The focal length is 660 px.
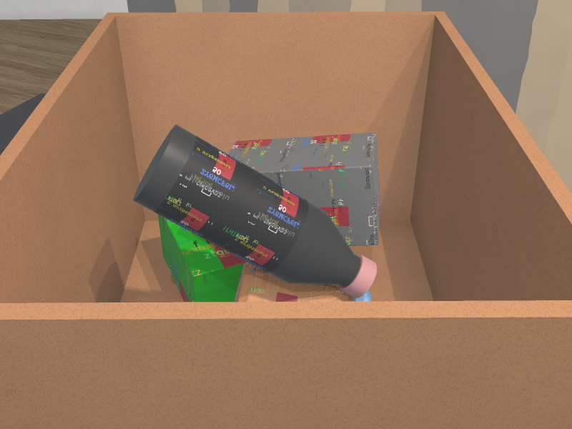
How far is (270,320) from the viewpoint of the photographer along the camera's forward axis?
0.254 meters

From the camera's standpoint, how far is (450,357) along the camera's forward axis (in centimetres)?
26.6

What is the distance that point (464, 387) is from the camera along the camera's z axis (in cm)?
27.6

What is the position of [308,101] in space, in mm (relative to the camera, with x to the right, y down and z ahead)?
(21, -107, 624)

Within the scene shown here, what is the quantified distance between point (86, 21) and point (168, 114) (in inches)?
115.29

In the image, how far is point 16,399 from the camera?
0.278 m

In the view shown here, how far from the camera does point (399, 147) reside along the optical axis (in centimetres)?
65.2

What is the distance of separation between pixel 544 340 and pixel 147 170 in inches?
11.38

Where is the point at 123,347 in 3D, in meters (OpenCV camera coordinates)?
(-0.065, 0.053, 0.262)

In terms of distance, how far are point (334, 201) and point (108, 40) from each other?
237 millimetres

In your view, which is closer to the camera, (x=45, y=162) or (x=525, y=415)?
(x=525, y=415)

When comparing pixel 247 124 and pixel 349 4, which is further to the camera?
pixel 349 4

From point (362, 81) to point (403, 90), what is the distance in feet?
0.133

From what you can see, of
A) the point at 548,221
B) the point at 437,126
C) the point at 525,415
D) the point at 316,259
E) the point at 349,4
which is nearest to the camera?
the point at 525,415

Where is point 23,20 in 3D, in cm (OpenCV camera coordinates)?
(-130.9, -97.0, 329.7)

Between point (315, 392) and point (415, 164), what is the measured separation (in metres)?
0.422

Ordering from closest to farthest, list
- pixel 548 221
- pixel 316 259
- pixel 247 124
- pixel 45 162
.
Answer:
1. pixel 548 221
2. pixel 45 162
3. pixel 316 259
4. pixel 247 124

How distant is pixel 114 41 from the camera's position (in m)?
0.573

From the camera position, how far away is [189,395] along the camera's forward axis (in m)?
0.277

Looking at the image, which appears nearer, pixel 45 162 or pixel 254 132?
pixel 45 162

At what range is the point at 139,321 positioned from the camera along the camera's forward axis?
25.4cm

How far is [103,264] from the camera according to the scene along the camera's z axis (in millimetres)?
536

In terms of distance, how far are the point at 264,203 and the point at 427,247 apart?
0.238 meters
